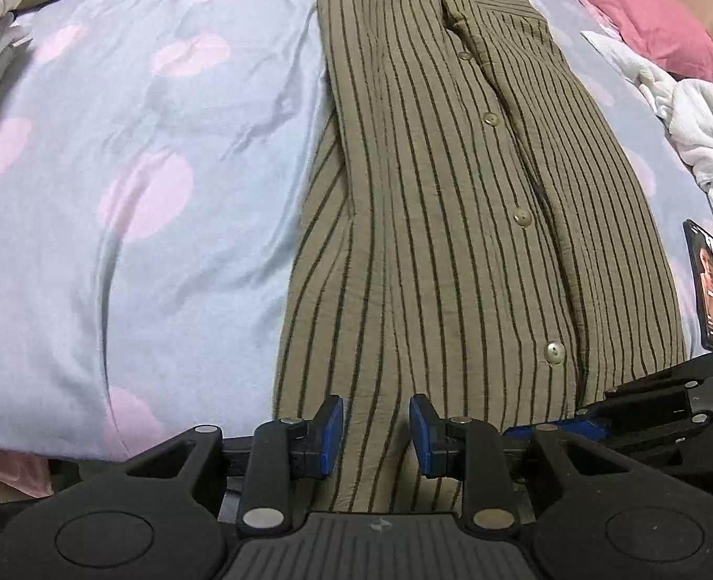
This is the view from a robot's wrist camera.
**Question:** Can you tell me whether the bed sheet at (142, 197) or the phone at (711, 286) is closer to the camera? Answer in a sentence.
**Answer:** The bed sheet is closer to the camera.

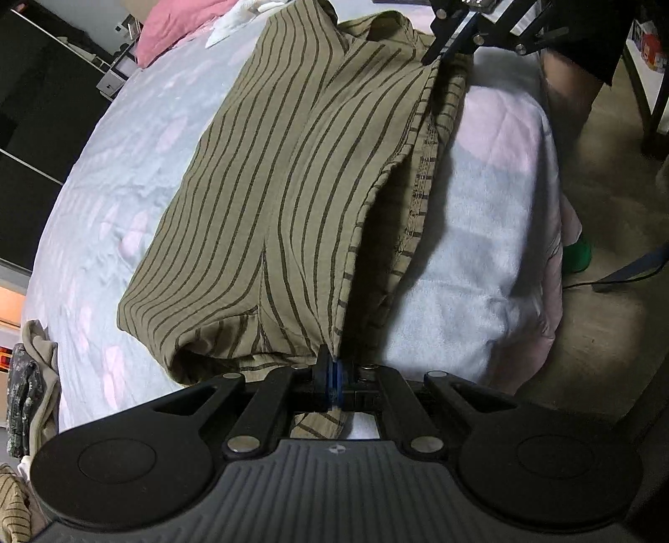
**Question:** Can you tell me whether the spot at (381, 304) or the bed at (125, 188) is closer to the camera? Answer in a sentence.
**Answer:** The spot at (381, 304) is closer to the camera.

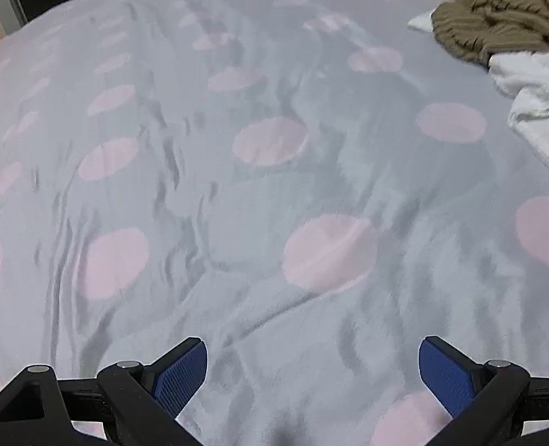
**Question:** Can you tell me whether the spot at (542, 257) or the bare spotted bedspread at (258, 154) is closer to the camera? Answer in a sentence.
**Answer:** The spot at (542, 257) is closer to the camera.

